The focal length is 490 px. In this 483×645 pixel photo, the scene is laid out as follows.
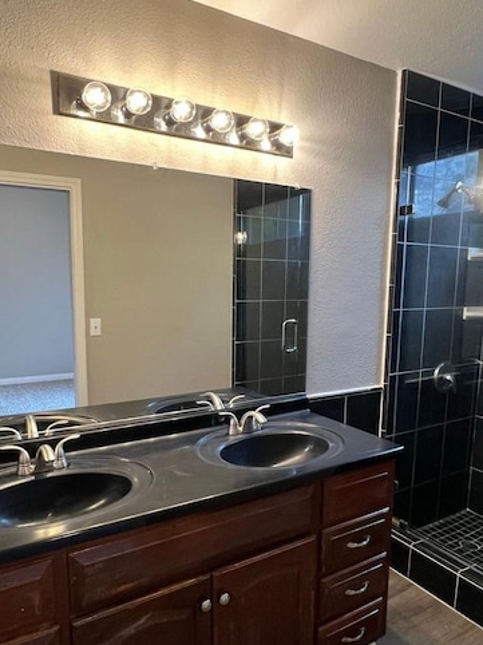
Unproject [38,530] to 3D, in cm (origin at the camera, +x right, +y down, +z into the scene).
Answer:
(-47, 48, 108)

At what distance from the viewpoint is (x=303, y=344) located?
219 centimetres

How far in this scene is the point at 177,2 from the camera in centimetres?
173

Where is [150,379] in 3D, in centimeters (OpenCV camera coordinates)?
(-34, 22, 180)

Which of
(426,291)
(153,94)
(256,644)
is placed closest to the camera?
(256,644)

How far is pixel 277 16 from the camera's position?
187 cm

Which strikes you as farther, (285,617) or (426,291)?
(426,291)

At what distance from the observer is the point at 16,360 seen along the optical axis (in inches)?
61.6

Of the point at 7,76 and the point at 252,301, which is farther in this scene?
the point at 252,301

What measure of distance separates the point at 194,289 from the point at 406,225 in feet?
3.84

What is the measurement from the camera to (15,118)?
4.89 feet

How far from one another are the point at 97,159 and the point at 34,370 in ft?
2.41

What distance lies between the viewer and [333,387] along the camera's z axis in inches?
90.6

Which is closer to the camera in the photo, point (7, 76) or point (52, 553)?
point (52, 553)

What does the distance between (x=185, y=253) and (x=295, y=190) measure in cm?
58

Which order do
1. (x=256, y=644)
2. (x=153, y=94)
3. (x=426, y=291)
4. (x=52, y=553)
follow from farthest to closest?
(x=426, y=291) → (x=153, y=94) → (x=256, y=644) → (x=52, y=553)

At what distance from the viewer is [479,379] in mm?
2861

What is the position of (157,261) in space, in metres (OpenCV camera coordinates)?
(-0.31, -0.22, 1.79)

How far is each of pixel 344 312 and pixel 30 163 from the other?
4.75 ft

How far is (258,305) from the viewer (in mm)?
2050

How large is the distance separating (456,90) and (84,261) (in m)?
2.04

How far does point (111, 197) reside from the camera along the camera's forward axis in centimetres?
168

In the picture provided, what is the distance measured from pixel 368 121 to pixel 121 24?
1160mm
